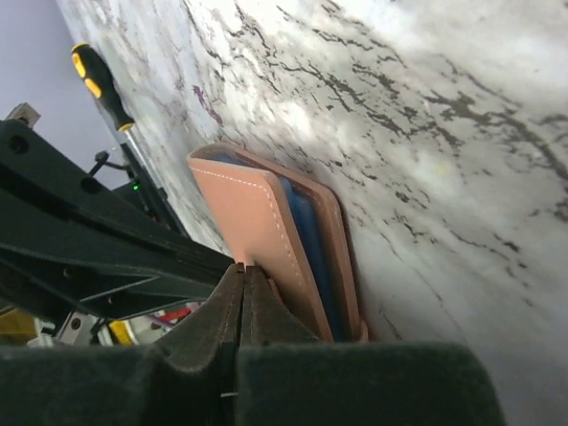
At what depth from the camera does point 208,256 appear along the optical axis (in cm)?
18.6

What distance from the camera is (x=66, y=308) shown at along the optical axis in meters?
0.209

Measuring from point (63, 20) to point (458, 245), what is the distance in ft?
2.338

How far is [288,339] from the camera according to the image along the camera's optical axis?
0.080m

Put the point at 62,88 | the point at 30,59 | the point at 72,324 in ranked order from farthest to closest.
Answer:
the point at 62,88 > the point at 30,59 > the point at 72,324

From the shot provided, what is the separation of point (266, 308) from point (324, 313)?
0.022 m

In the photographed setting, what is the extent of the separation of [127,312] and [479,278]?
7.42 inches

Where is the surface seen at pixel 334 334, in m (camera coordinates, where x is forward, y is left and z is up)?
(0.120, -0.015, -0.035)

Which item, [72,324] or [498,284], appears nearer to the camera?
[498,284]

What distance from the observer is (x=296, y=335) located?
0.271 feet

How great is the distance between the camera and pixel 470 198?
0.207 ft

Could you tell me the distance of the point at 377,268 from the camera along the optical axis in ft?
0.323

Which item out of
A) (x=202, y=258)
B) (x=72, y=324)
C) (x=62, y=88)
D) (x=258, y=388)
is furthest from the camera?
(x=62, y=88)

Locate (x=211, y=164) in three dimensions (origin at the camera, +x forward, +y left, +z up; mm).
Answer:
(128, 23, 15)

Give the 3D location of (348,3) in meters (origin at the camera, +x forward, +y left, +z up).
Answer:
(0.067, -0.010, 0.034)

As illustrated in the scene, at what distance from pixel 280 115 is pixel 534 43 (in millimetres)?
68

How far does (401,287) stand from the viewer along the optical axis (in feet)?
0.305

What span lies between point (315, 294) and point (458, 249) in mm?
47

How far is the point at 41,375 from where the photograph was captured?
0.102 ft

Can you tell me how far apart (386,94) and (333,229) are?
0.130ft

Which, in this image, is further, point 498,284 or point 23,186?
point 23,186

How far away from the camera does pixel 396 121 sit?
70 mm
